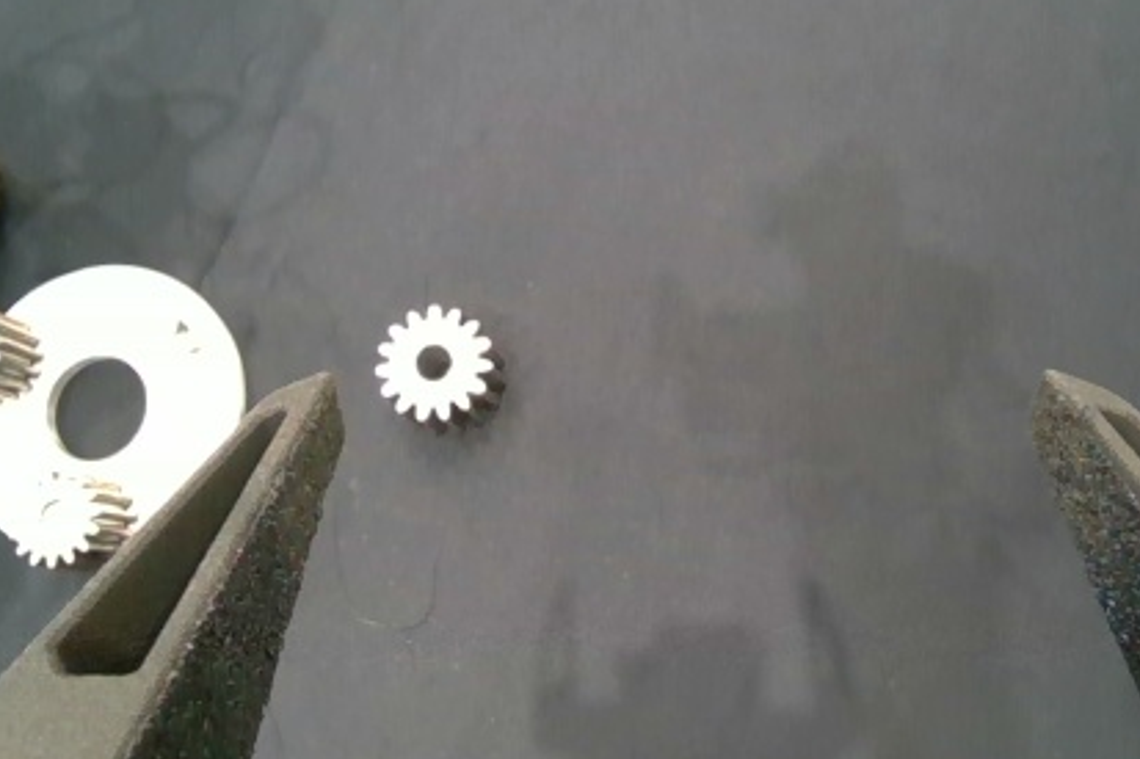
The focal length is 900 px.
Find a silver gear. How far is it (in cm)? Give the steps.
Pixel: (84, 523)
Opposite edges: (68, 564), (80, 482)
Size in the image = √((80 - 68)² + (564 - 482)²) = 83 px
Real size ≈ 3.5 cm
Distance from the camera = focal length · real size / size in the image = 900 · 3.5 / 83 = 38.0 cm
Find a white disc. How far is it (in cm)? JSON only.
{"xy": [114, 313], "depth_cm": 42.0}
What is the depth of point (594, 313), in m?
0.407
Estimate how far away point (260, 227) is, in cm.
43.0
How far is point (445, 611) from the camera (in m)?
0.391
